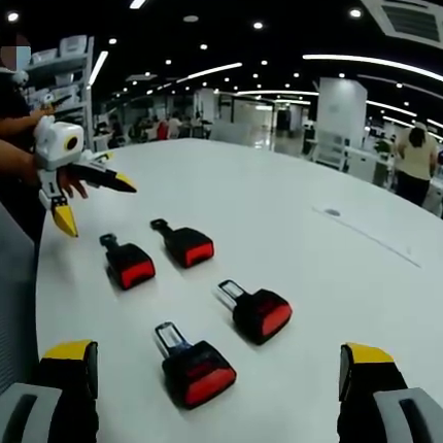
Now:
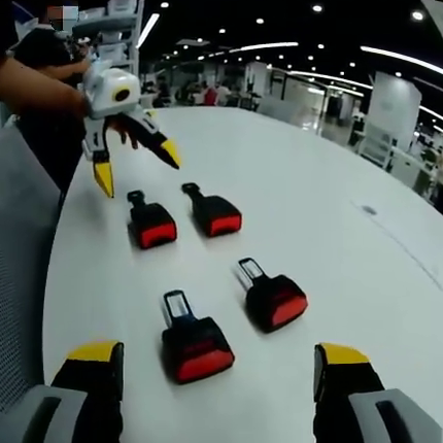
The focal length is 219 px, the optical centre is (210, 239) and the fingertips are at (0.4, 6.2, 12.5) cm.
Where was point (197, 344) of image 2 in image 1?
[197, 367]
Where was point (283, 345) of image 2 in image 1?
[278, 353]
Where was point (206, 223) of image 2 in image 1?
[180, 254]
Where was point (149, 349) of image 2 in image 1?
[153, 381]
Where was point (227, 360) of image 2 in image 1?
[229, 376]
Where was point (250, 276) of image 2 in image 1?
[232, 296]
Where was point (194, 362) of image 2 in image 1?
[198, 384]
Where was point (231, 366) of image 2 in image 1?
[234, 382]
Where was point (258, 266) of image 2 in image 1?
[237, 286]
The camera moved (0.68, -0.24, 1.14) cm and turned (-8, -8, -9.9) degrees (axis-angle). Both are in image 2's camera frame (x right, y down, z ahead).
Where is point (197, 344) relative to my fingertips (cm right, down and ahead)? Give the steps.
Same point in image 1: (197, 367)
Lens distortion: too large to triangulate
Depth ≈ 15.6 cm
Right of the camera ≈ -1.0 cm
Down from the camera ≈ 8.1 cm
From the fingertips = (right, down, depth) - fingertips = (-1.0, 8.1, 15.6) - (0.4, 6.2, 12.5) = (-1.4, 1.9, 3.1) cm
Between the fingers? no
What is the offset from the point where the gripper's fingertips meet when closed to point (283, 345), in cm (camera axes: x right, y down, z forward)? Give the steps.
Same point in image 1: (278, 353)
Lens distortion: too large to triangulate
Depth ≈ 18.4 cm
Right of the camera ≈ 7.0 cm
Down from the camera ≈ 10.2 cm
From the fingertips = (right, down, depth) - fingertips = (7.0, 10.2, 18.4) - (0.4, 6.2, 12.5) = (6.6, 4.0, 5.9) cm
Between the fingers? no
